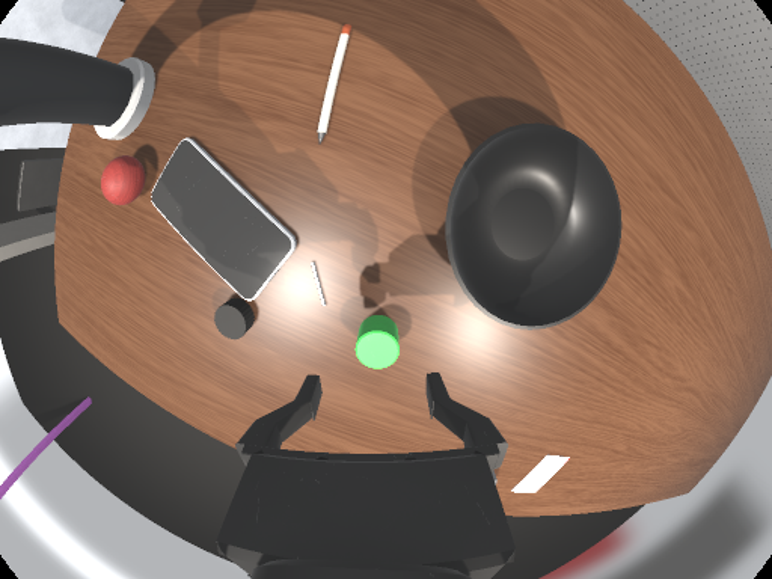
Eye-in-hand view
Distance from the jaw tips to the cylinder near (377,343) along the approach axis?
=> roughly 5.0 cm
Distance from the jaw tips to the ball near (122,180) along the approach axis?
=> roughly 4.8 cm
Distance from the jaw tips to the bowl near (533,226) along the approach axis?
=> roughly 7.9 cm
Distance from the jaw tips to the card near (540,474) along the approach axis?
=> roughly 7.5 cm
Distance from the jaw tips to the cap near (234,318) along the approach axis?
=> roughly 6.5 cm
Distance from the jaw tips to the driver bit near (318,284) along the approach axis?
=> roughly 8.0 cm
